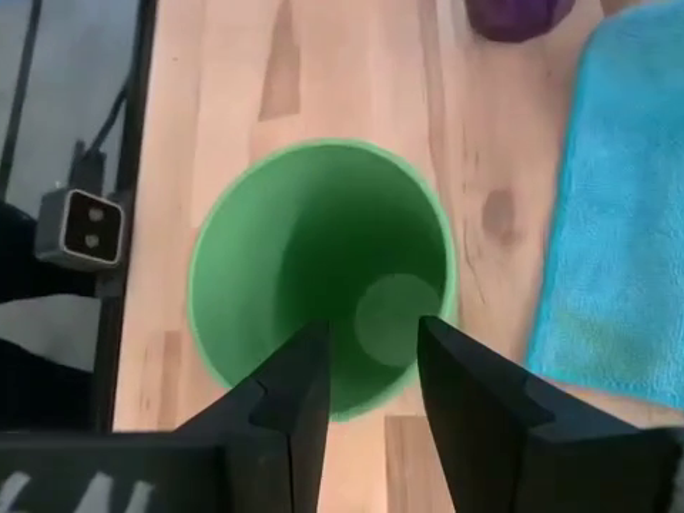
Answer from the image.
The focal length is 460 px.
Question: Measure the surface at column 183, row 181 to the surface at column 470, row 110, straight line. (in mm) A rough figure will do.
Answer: roughly 198 mm

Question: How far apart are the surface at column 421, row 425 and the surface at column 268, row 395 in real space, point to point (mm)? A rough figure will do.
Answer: roughly 185 mm

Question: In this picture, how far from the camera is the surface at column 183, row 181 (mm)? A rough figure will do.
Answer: roughly 324 mm

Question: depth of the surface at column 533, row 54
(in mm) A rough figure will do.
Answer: roughly 258 mm

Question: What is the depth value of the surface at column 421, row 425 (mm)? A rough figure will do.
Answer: roughly 232 mm

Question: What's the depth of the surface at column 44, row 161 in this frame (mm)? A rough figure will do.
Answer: roughly 1628 mm

